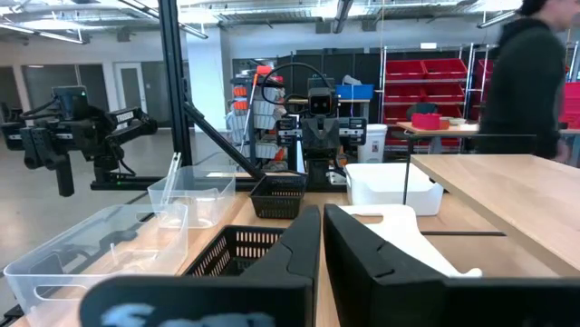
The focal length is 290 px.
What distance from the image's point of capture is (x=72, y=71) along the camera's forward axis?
4.270 meters

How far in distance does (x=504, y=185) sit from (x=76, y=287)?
48.1 cm

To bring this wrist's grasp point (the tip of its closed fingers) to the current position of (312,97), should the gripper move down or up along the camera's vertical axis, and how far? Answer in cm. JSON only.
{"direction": "up", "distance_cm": 15.7}

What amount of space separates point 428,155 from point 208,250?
1.243ft

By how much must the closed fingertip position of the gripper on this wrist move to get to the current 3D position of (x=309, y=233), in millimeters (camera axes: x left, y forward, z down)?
(6, -30, 0)

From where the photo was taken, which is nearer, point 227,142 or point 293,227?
point 293,227

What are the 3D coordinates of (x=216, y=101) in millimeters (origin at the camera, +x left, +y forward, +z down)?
(1167, 4542, -995)

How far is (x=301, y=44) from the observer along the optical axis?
4.363 m

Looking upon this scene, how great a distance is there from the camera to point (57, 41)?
420.5 cm

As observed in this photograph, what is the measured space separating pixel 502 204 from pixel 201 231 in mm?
482

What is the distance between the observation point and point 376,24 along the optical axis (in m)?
4.211

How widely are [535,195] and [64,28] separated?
5604 millimetres

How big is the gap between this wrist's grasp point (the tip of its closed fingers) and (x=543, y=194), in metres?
0.319

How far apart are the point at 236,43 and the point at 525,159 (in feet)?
14.942

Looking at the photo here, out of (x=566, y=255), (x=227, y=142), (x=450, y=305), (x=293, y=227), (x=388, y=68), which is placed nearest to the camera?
(x=450, y=305)

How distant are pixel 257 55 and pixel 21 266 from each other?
4.483m

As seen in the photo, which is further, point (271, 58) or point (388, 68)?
point (271, 58)

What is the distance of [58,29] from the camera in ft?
13.732

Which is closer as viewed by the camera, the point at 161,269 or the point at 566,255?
the point at 566,255

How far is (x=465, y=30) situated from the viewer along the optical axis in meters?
4.046

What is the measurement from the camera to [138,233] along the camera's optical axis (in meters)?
0.563

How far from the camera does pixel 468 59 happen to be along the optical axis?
3.577 m

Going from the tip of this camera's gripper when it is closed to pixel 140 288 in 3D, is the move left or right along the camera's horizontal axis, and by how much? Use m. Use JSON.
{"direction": "left", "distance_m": 0.029}

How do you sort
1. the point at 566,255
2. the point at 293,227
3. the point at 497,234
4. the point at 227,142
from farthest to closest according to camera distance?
the point at 227,142 > the point at 497,234 > the point at 566,255 > the point at 293,227

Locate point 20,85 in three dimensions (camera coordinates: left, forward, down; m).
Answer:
(3.942, 4.243, -1.162)

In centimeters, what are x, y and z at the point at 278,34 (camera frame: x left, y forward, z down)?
(19.6, 437.1, -194.3)

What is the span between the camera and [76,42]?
4223mm
